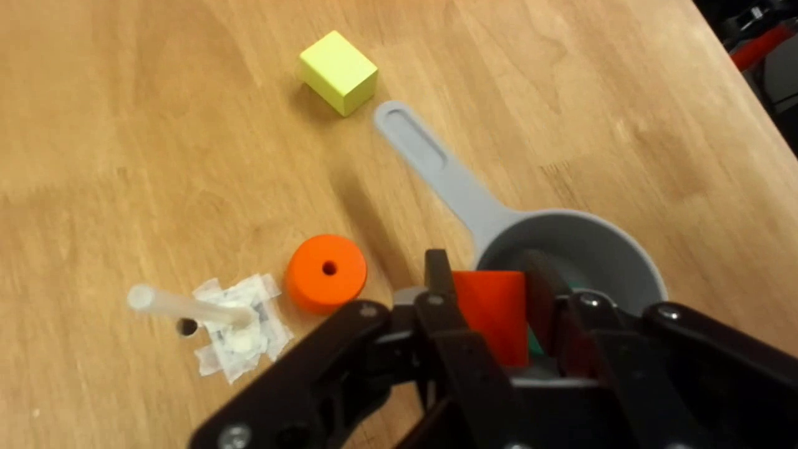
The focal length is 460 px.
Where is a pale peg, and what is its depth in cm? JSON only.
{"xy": [199, 310], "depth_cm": 16.3}
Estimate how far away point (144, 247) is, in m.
0.221
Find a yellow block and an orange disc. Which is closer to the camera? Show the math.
Yellow block: at (338, 68), depth ≈ 25.0 cm
Orange disc: at (323, 283), depth ≈ 21.6 cm
Compare the depths: 21.6 < 25.0
Answer: orange disc
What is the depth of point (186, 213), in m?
0.232
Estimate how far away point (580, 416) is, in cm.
8.7
